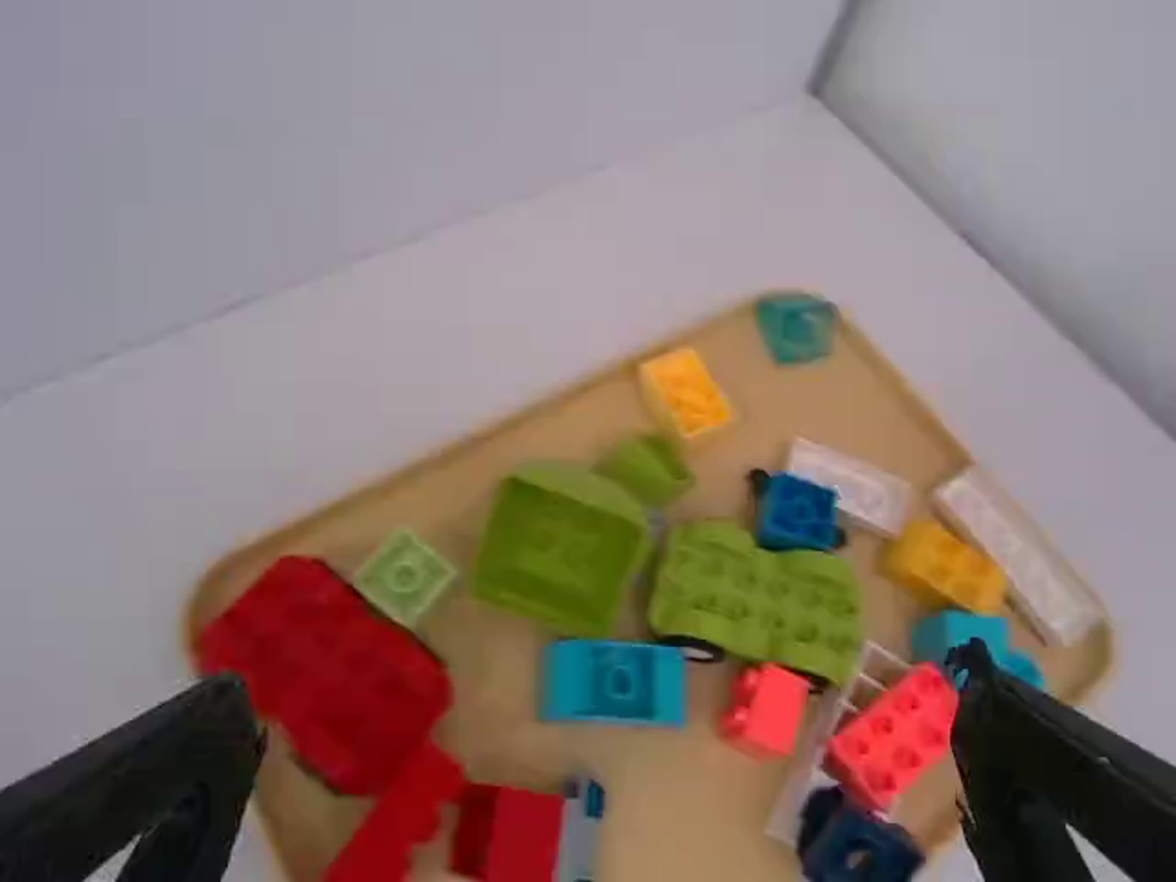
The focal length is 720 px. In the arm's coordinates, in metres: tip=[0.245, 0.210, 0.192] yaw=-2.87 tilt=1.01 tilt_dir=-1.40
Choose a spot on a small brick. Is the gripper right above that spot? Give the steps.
Small brick: pixel (688, 394)
Going straight down, the gripper lands at: (518, 816)
Error right in the picture ~ 0.074 m
Error up in the picture ~ 0.194 m
Picture right, in the arm's axes = (cos(yaw), sin(yaw)) = (cos(-2.87), sin(-2.87)) = (-0.963, -0.268)
Picture up, in the arm's axes = (-sin(yaw), cos(yaw)) = (0.268, -0.963)
Move = error right * picture right + error up * picture up = 0.074 * (-0.963, -0.268) + 0.194 * (0.268, -0.963) = (-0.019, -0.207) m
Goal = tip + move = (0.245, 0.210) + (-0.019, -0.207) = (0.226, 0.003) m
Distance to move = sqrt((-0.019)**2 + (-0.207)**2) = 0.208 m
Lined up (within 0.02 m)? 0.208 >= 0.02, so no
